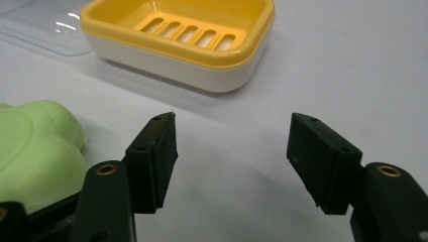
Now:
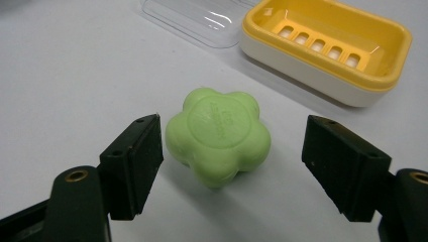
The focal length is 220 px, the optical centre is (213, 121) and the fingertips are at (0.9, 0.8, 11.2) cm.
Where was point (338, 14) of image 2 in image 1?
out of view
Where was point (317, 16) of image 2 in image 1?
[185, 1]
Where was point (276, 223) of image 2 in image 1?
out of view
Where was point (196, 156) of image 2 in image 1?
out of view
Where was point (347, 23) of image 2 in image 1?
[215, 3]
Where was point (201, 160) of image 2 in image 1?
out of view
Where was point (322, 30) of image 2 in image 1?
[195, 16]
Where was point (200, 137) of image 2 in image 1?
out of view
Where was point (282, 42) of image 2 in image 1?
[123, 34]
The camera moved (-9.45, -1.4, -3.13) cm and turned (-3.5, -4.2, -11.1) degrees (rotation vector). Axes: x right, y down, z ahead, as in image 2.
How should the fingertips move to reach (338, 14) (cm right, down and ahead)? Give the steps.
Same point in image 1: out of view, so can't triangulate
Depth by eye ~ 20.9 cm
Right of the camera ~ 12.1 cm
Down from the camera ~ -10.3 cm
Offset = (right, down, depth) - fingertips = (12.1, -10.3, 20.9) - (0.9, 0.8, 11.2) = (11.2, -11.1, 9.7) cm
Would the fingertips close on that exact spot? no
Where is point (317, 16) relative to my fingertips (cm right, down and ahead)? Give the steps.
Same point in image 1: (185, 1)
Lens distortion: small
Without the rotation = (185, 1) rotated by (3.5, 4.2, 11.1) degrees = (226, -18)
Disparity in x = 226 - 317 = -91 px
Pixels from centre = 226 - 213 = 13 px
Depth = (focal length * move right - pixels from centre * move ahead) / disparity = (220 * (-9.45) - 13 * (-3.13)) / (-91) = (-2079 - (-40.69)) / (-91) = -2038.31 / (-91) = 22.4 cm
Right of the camera ~ 10.8 cm
Down from the camera ~ -10.9 cm
Offset = (right, down, depth) - fingertips = (10.8, -10.9, 22.4) - (0.9, 0.8, 11.2) = (9.9, -11.7, 11.2) cm
Would the fingertips close on that exact spot? no
